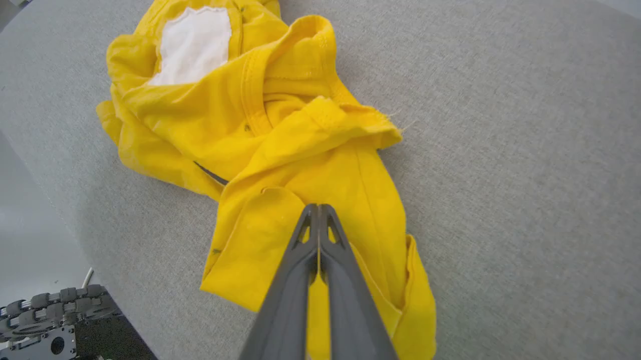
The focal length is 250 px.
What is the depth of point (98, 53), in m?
0.226
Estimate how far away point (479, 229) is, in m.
0.135
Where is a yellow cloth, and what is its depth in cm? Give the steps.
Position in the image: (281, 135)
Edges: (216, 227), (389, 121)
Size in the image = √((389 - 216)² + (227 - 121)²) = 203 px
True size ≈ 10.4 cm
Depth = focal length × true size / size in the image = 250 × 10.4 / 203 = 12.8 cm
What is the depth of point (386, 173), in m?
0.124
